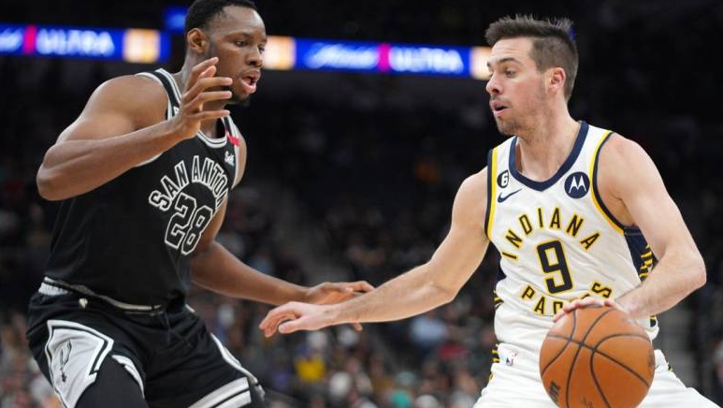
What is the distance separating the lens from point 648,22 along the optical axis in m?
20.2

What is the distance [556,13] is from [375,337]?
836 cm

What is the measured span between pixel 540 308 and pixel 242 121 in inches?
549

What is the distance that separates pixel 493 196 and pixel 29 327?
211 cm

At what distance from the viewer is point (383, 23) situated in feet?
56.8

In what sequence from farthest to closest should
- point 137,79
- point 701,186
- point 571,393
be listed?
point 701,186 > point 137,79 > point 571,393

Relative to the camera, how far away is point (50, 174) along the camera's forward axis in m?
3.71

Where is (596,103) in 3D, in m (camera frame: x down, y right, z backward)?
(-1.89, 4.42, -18.44)

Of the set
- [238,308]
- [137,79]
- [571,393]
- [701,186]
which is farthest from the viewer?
[701,186]

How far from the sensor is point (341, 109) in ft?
62.1

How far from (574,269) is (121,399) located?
193 centimetres

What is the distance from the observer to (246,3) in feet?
14.8

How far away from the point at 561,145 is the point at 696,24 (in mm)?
16642

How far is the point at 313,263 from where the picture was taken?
16329 millimetres

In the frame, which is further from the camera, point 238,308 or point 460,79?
point 460,79

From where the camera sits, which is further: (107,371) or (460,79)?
(460,79)

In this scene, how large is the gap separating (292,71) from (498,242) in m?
14.8

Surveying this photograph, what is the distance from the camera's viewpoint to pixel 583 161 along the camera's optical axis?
421 cm

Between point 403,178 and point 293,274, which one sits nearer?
point 293,274

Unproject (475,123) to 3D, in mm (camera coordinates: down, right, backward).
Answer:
(-1558, 2224, -19074)

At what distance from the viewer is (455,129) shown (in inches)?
755

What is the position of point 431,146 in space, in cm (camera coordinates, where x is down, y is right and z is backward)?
(-111, 135, -1881)

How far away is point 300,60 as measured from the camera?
16083 mm
